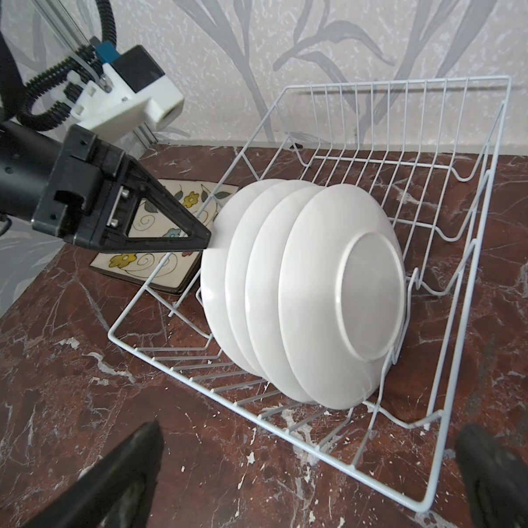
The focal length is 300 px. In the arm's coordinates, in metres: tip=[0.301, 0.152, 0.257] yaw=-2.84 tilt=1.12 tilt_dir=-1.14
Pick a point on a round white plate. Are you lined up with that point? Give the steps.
Round white plate: at (343, 283)
Spot straight below the gripper: (356, 469)
Offset right in the image ≈ 0.006 m (measured in the arm's xy plane; from this camera angle, the point appears left of the landing spot)
Offset up in the image ≈ 0.117 m
Image right, in the arm's axes = (cos(yaw), sin(yaw)) = (cos(-2.84), sin(-2.84)) = (-0.955, -0.297)
Image up, in the arm's axes = (-sin(yaw), cos(yaw)) = (0.297, -0.955)
Move = offset right * image right + offset up * image up = 0.006 * (-0.955, -0.297) + 0.117 * (0.297, -0.955) = (0.029, -0.114) m
New position = tip + move = (0.301, 0.152) + (0.029, -0.114) = (0.330, 0.038) m
Length of the move = sqrt(0.029^2 + (-0.114)^2) = 0.118 m
Lined up (within 0.02 m)? 0.118 >= 0.02, so no
